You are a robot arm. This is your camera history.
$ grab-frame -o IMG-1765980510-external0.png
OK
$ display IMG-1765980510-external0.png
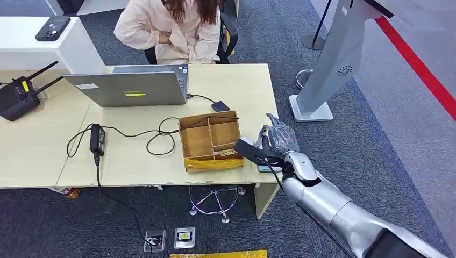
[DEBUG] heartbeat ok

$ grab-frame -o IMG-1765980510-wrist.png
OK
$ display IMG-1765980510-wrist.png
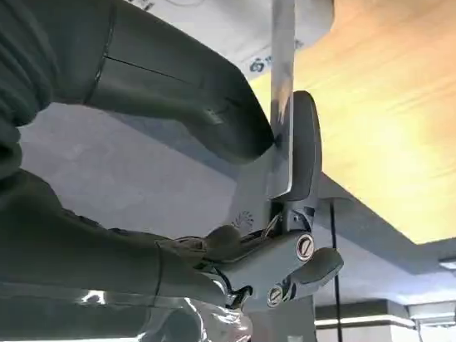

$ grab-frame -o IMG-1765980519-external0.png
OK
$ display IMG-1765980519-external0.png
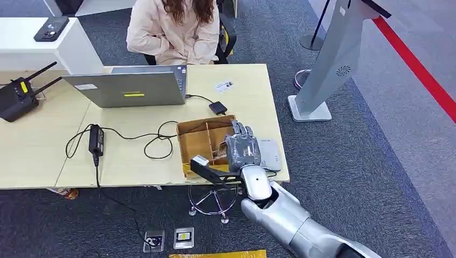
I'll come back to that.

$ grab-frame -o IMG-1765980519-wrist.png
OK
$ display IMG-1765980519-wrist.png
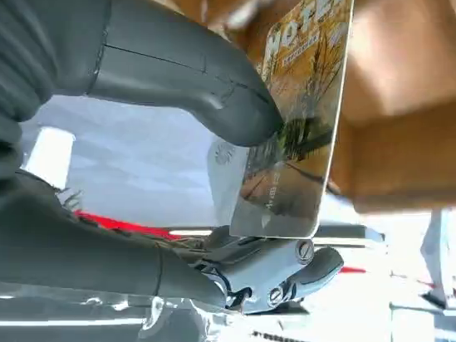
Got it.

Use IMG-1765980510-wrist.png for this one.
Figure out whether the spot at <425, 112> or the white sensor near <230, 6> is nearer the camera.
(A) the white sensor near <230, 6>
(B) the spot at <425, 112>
A
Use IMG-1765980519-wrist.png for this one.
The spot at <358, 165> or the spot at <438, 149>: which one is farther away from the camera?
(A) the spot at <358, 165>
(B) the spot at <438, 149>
A
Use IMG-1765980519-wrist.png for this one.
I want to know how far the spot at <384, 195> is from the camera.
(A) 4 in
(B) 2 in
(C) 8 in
C
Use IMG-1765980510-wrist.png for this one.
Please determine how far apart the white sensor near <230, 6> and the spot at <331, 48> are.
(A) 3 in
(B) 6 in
A
